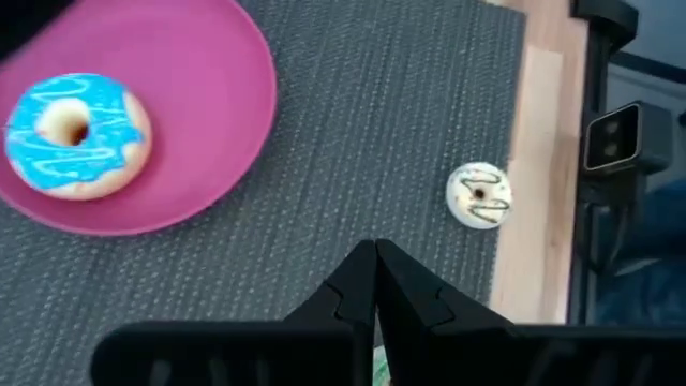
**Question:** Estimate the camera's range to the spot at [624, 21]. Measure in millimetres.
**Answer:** 311 millimetres

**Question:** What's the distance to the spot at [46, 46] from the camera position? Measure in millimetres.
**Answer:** 248 millimetres

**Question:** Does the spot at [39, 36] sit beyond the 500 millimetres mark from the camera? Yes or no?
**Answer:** no

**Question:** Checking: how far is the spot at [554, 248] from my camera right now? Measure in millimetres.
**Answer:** 268 millimetres

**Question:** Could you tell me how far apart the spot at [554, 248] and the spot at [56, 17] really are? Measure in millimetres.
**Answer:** 423 millimetres

